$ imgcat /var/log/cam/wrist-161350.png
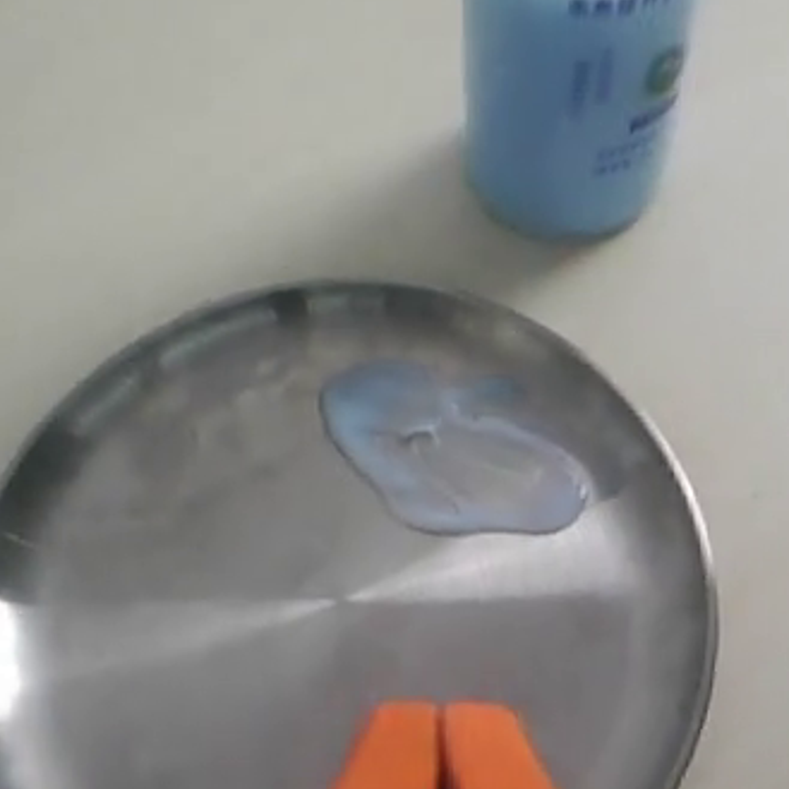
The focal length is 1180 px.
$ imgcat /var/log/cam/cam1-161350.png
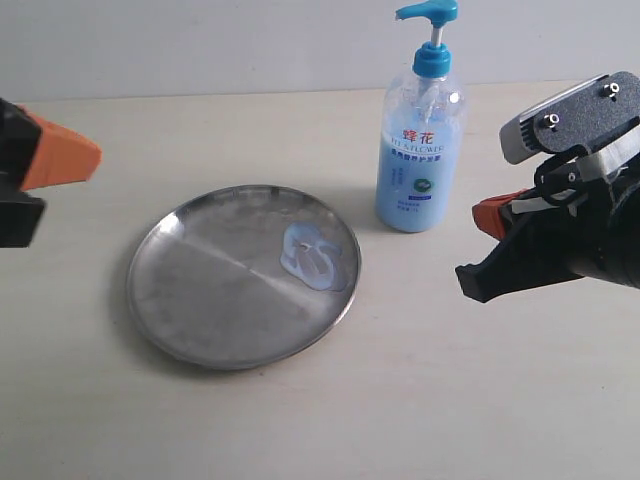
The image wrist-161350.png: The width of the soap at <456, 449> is 3.4 inches.
